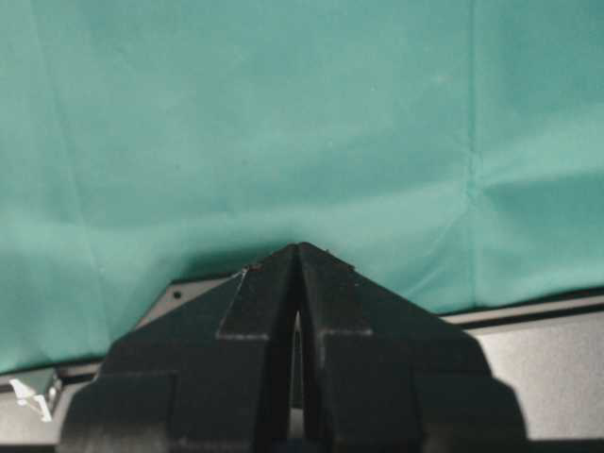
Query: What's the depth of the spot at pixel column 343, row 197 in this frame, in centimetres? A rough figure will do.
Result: I'd estimate 39 cm.
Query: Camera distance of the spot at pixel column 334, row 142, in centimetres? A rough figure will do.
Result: Its depth is about 37 cm.
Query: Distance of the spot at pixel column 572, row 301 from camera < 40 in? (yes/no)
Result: yes
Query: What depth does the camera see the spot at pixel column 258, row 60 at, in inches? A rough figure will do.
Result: The spot at pixel column 258, row 60 sits about 14 in away.
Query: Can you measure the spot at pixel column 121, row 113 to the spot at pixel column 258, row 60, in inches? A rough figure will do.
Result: They're about 3 in apart.
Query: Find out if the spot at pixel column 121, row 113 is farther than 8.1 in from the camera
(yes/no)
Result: yes
